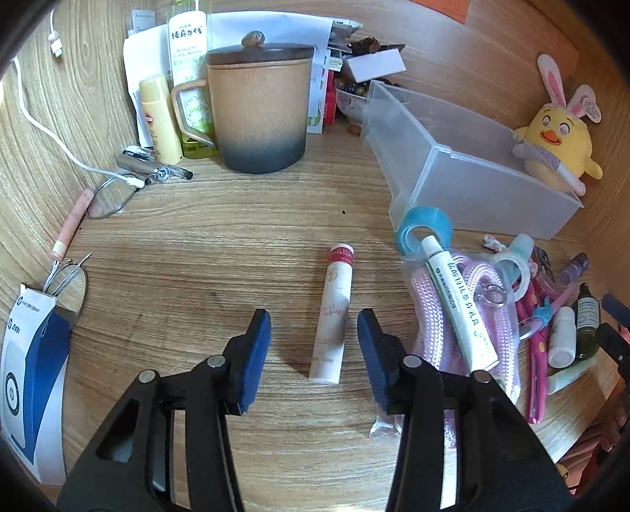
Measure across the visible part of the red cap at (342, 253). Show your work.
Physical size ≈ 1.5 cm
Edges: (330, 251), (353, 255)
Size in the image = √((353 − 330)² + (255 − 251)²) = 23 px
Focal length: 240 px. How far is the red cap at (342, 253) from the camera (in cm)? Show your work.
Depth = focal length × physical size ÷ size in the image = 240 × 1.5 ÷ 23 = 15.7 cm
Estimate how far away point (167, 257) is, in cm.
14.9
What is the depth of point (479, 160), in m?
0.12
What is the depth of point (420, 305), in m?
0.12
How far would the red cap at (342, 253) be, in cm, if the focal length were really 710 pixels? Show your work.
Depth = focal length × physical size ÷ size in the image = 710 × 1.5 ÷ 23 = 46.3 cm
